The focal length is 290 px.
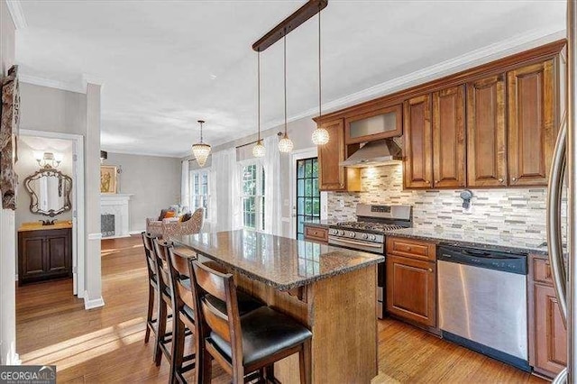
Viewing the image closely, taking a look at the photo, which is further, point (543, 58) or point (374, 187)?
point (374, 187)

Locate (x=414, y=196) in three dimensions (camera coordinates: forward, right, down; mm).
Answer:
(3412, 1464, 47)

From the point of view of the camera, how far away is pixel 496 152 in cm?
257

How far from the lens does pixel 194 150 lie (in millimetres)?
4887

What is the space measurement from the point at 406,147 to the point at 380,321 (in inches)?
74.1

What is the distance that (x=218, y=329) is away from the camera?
1.42 m

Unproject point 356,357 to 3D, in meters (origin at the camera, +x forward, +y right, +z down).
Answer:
(1.80, 0.42, 1.02)

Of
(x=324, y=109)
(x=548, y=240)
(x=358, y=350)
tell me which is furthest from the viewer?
(x=324, y=109)

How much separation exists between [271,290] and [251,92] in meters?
2.90

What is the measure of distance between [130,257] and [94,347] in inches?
149

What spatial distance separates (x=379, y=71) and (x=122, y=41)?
2611mm

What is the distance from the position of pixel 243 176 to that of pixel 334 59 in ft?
12.9

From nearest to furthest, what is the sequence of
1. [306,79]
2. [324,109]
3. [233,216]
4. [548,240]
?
1. [548,240]
2. [306,79]
3. [324,109]
4. [233,216]

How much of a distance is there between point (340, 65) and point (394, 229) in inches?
73.6

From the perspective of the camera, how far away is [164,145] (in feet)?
25.9

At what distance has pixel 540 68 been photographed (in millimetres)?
2336

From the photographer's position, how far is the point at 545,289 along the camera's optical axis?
2.08 metres

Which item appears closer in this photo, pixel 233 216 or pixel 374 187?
pixel 374 187

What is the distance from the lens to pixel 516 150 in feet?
8.07

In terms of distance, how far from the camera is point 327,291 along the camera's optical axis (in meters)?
1.63

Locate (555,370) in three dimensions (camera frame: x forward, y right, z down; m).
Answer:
(2.02, 1.84, 1.23)

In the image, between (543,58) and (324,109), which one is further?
(324,109)

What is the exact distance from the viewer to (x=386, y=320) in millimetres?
3062
